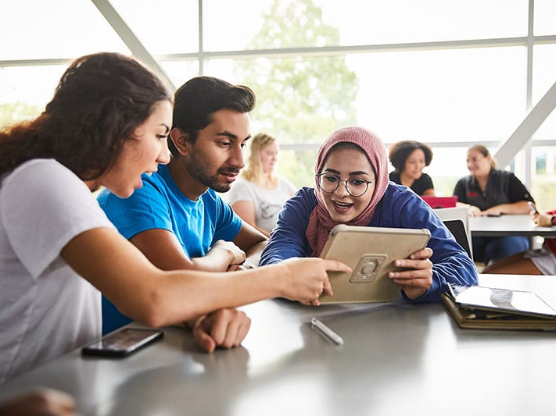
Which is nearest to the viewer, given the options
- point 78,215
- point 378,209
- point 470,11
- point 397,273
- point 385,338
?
point 78,215

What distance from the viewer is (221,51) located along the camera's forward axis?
6.64 m

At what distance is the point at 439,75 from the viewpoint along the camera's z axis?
6.42 m

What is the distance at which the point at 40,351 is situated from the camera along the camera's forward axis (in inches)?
46.0

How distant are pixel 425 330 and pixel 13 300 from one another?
868mm

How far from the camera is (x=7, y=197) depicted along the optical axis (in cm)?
109

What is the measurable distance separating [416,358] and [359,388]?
0.67 feet

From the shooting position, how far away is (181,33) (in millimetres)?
6807

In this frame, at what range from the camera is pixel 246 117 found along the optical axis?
202cm

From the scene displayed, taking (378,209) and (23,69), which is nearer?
(378,209)

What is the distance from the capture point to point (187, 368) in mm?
1042

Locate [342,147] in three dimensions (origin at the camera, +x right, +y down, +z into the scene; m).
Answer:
(0.21, -0.20, 1.93)

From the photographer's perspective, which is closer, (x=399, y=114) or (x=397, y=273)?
(x=397, y=273)

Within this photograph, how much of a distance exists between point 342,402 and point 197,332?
1.26 ft

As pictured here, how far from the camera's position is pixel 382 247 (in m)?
1.42

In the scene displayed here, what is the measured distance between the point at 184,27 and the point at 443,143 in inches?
128

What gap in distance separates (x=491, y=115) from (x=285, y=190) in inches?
109

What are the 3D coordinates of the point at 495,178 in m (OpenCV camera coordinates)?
(2.03, -0.28, 5.43)

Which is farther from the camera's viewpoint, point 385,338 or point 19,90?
point 19,90

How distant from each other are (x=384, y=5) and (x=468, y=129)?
167 cm

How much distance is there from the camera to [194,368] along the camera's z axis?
1045 mm

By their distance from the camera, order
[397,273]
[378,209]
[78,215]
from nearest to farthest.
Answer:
1. [78,215]
2. [397,273]
3. [378,209]

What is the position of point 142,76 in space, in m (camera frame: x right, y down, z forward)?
(-0.31, -0.30, 1.33)
